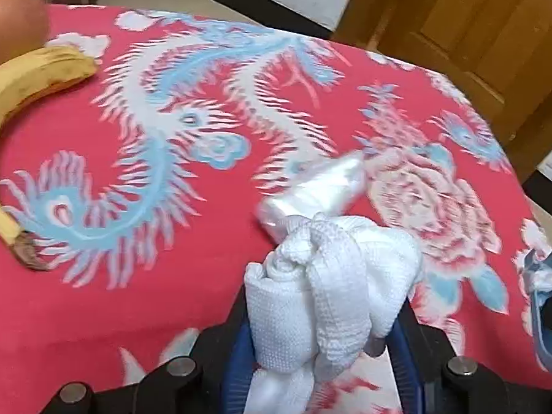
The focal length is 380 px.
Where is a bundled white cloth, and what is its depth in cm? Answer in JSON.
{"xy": [338, 278], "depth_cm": 9.5}
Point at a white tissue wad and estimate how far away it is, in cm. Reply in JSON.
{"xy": [329, 187], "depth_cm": 20.6}
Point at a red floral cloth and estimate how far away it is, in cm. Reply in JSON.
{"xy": [138, 176], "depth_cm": 19.4}
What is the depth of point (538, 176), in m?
1.384
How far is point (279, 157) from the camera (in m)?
0.246
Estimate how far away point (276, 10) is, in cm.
146.7
